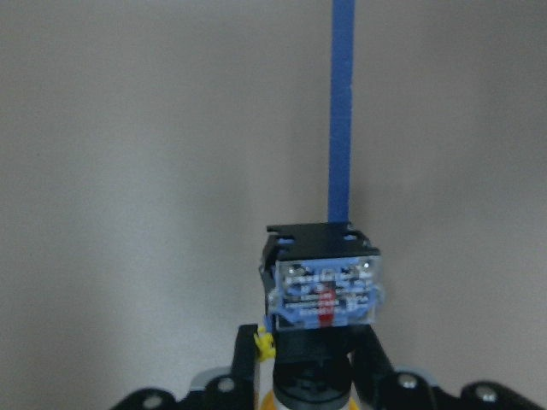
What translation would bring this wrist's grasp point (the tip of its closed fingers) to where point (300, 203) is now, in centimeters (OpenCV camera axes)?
(0.1, -5.9, 3.5)

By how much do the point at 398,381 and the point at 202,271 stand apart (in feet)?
0.39

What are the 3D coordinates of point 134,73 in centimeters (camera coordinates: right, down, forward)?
(-6.8, -6.5, 19.3)

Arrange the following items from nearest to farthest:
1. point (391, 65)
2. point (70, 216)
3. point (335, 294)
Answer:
point (335, 294) → point (391, 65) → point (70, 216)

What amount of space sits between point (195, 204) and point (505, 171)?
0.491 ft

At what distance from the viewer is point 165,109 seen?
0.20 meters

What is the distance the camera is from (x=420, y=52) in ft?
0.59

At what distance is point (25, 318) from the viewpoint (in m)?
0.22

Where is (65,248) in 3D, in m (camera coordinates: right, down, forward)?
(-0.111, 0.022, 0.210)

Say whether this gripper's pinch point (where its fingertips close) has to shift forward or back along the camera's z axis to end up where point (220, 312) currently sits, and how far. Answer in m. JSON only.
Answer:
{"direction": "forward", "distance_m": 0.047}

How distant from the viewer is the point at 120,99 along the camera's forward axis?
196 millimetres

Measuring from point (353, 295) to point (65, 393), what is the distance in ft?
0.61

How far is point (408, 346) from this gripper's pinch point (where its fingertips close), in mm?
71

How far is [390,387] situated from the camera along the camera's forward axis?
0.11m

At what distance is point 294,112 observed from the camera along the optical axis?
0.19m

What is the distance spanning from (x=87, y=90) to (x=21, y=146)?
0.153 feet

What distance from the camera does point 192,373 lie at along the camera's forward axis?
0.21 m

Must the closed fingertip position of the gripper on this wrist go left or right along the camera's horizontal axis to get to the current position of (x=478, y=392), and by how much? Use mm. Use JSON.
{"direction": "right", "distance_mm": 41}

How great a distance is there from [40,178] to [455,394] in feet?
0.79

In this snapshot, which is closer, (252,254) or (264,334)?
(264,334)

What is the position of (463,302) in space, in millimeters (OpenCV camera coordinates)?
(93, 48, 196)

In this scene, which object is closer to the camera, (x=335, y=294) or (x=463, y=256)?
(x=335, y=294)

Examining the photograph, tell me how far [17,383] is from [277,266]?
194 mm

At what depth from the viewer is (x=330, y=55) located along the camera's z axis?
0.605 ft

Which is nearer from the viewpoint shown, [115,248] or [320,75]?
[320,75]

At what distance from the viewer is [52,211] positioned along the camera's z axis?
0.21 m

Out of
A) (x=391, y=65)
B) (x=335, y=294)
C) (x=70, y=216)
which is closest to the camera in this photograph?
(x=335, y=294)
